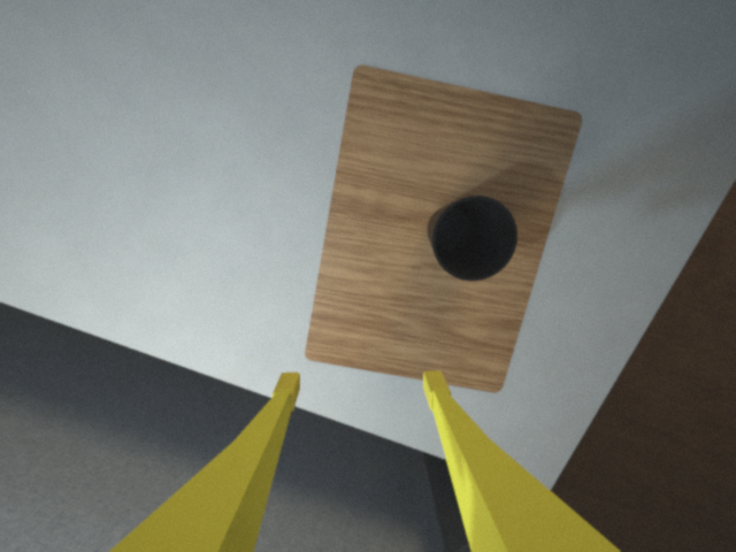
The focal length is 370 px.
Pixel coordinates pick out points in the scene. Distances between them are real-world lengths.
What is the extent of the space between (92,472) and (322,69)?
626 mm

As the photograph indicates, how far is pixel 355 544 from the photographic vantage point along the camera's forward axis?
59.4cm

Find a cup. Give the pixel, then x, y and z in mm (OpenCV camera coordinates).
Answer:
(473, 237), at (119, -43, 421)

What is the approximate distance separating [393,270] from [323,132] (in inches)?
6.81

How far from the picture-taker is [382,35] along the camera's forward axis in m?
0.389

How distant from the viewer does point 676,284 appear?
1125mm

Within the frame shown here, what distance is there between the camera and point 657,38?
39.2cm

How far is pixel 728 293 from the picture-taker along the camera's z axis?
44.60 inches

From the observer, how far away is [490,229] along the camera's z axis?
1.250 ft

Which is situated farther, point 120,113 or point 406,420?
point 406,420

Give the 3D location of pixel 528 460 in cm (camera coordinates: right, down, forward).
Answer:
(21.5, 24.7, 50.1)

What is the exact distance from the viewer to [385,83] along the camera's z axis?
0.397 metres

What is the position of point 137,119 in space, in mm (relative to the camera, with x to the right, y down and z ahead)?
(-249, -169, 403)

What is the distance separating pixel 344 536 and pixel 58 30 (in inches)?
29.83

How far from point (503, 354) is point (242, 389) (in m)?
0.620

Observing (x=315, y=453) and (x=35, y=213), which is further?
(x=315, y=453)

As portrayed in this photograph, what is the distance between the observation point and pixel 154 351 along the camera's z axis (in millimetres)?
461
